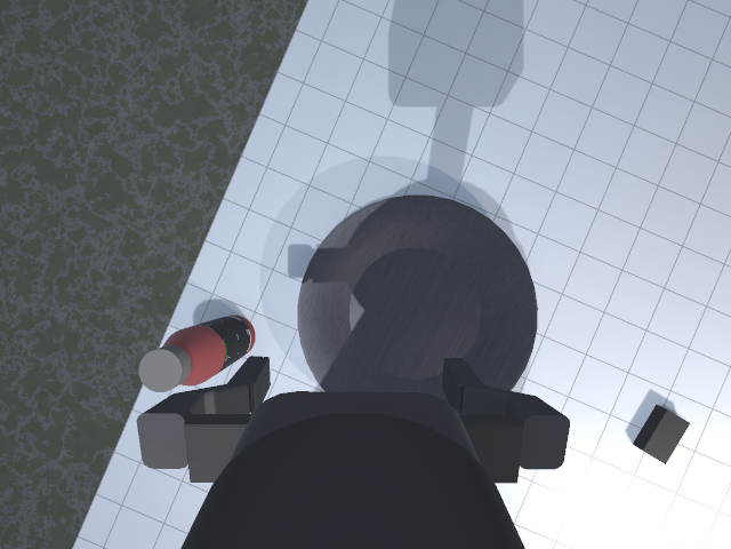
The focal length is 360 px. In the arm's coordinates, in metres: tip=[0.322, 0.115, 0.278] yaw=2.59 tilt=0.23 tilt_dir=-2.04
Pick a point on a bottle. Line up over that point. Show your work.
Bottle: pixel (197, 353)
Going straight down, the gripper lands at: (361, 314)
Error right in the image ≈ -0.123 m
Error up in the image ≈ -0.019 m
Image right, in the arm's axes = (cos(yaw), sin(yaw)) = (cos(2.59), sin(2.59)) = (-0.852, 0.524)
Image up, in the arm's axes = (-sin(yaw), cos(yaw)) = (-0.524, -0.852)
Move = error right × image right + error up × image up = -0.123 × (-0.852, 0.524) + (-0.019) × (-0.524, -0.852) = (0.115, -0.048) m
Target = tip + move = (0.322, 0.115) + (0.115, -0.048) = (0.437, 0.067) m
Length of the move = √(0.115² + (-0.048)²) = 0.125 m
Lined up already (within 0.02 m)? 0.125 ≥ 0.02, so no
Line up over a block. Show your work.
Block: pixel (661, 434)
Going straight down, the gripper lands at: (361, 314)
Error right in the image ≈ 0.313 m
Error up in the image ≈ -0.119 m
Image right, in the arm's axes = (cos(yaw), sin(yaw)) = (cos(2.59), sin(2.59)) = (-0.852, 0.524)
Image up, in the arm's axes = (-sin(yaw), cos(yaw)) = (-0.524, -0.852)
Move = error right × image right + error up × image up = 0.313 × (-0.852, 0.524) + (-0.119) × (-0.524, -0.852) = (-0.204, 0.265) m
Target = tip + move = (0.322, 0.115) + (-0.204, 0.265) = (0.118, 0.380) m
Length of the move = √((-0.204)² + 0.265²) = 0.334 m
Lined up already (within 0.02 m)? 0.334 ≥ 0.02, so no
